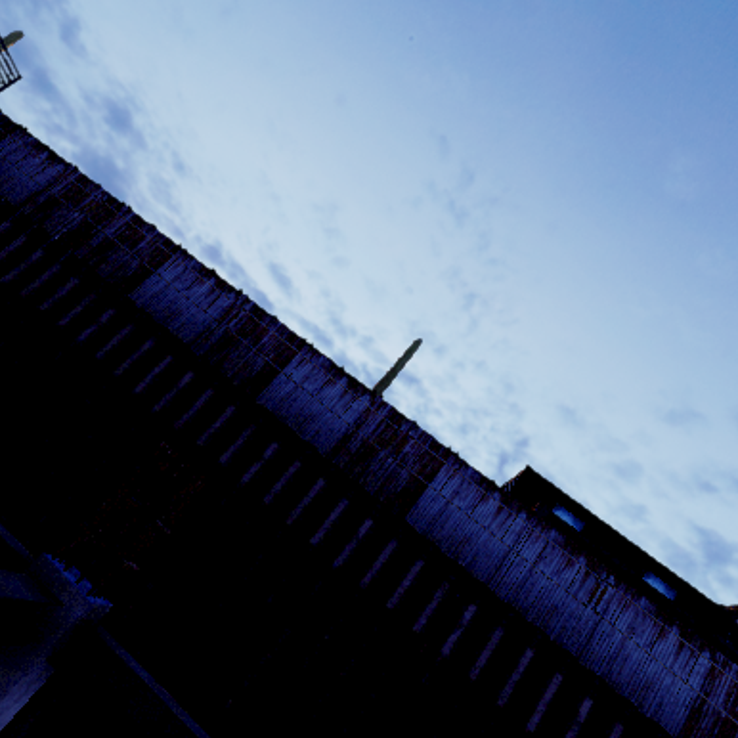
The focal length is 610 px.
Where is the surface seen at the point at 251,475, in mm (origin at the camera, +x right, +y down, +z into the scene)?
(-1980, 1728, 10112)

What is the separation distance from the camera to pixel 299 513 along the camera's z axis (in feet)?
32.6

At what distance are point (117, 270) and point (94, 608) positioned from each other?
1071cm

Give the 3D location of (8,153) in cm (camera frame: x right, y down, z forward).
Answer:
(-946, -564, 1517)

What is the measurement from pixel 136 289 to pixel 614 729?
12309 mm

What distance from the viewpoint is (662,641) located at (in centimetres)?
1216

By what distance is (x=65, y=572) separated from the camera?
5.11 metres

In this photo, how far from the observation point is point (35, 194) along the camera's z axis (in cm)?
1478

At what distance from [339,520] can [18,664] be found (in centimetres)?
576

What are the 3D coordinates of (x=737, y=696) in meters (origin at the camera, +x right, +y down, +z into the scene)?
(6.64, 5.92, 11.91)

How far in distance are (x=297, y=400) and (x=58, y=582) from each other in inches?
333

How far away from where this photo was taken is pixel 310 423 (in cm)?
1313

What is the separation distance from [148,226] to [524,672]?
40.4 feet

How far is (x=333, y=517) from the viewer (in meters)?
9.99

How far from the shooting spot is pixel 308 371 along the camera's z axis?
44.6 feet

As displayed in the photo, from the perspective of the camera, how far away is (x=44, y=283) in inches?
439

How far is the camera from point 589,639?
12.0m

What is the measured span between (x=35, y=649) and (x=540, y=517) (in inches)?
399
